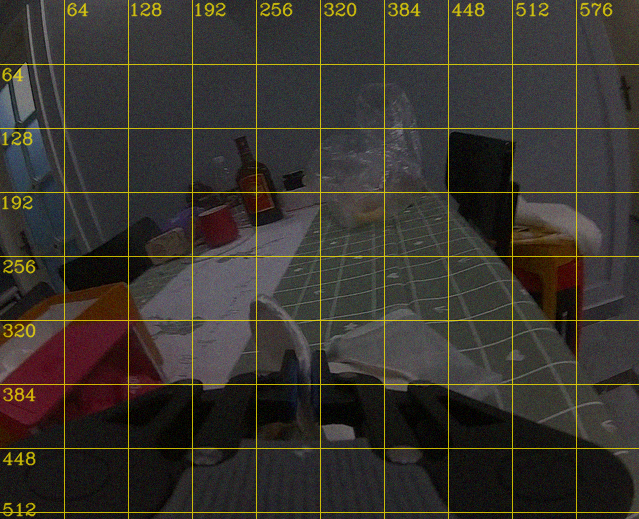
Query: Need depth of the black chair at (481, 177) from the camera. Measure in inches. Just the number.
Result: 22.0
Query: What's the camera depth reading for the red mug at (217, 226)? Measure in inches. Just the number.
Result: 31.8
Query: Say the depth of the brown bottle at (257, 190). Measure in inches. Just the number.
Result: 34.4
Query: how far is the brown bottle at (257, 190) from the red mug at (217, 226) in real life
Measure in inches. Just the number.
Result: 5.8
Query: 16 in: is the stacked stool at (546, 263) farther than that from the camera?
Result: yes
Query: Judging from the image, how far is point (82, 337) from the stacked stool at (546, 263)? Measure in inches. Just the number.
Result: 34.7
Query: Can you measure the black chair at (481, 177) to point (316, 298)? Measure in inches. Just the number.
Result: 15.1
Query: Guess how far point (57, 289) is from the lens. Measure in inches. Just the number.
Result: 59.4
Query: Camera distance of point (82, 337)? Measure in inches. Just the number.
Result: 8.3
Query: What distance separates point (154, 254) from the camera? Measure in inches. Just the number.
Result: 32.9
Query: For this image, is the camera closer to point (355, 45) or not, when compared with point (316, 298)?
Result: no
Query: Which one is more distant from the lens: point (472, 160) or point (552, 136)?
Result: point (552, 136)
